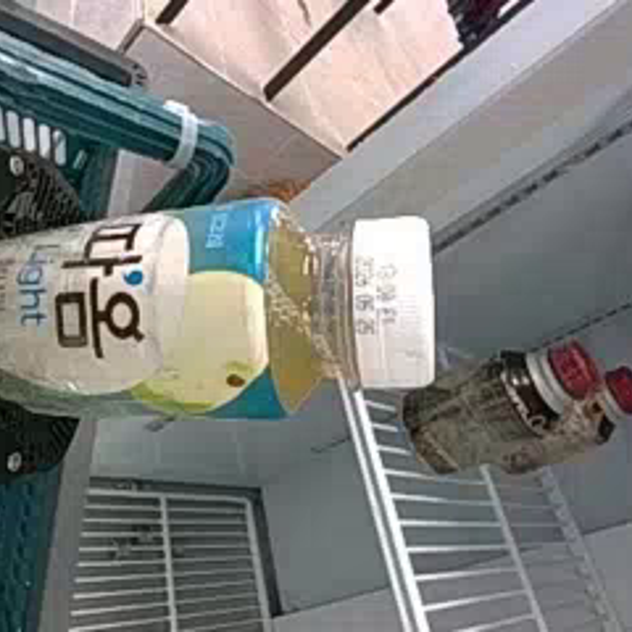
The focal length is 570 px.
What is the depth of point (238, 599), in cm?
79.9
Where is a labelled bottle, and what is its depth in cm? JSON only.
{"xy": [185, 312], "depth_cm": 12.4}
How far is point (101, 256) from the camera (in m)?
0.131
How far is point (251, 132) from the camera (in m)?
1.239
